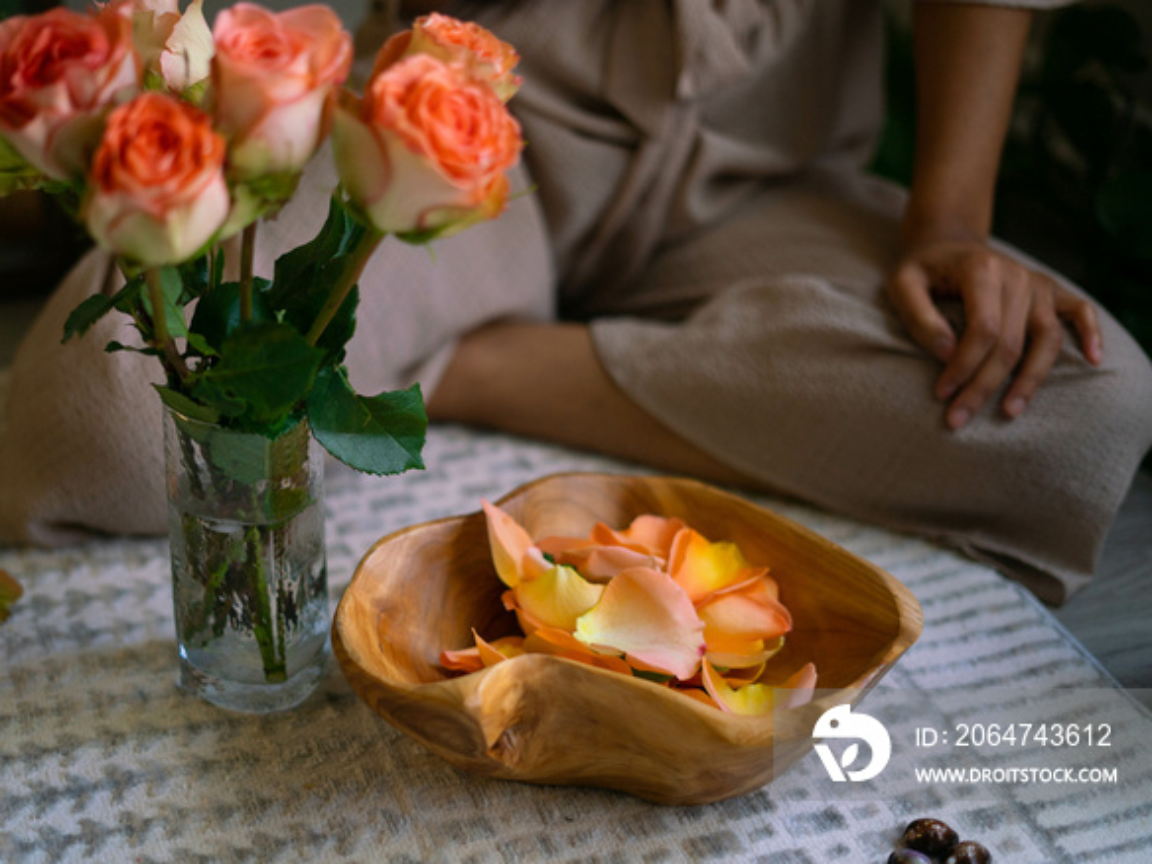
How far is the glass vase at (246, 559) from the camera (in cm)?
67.0
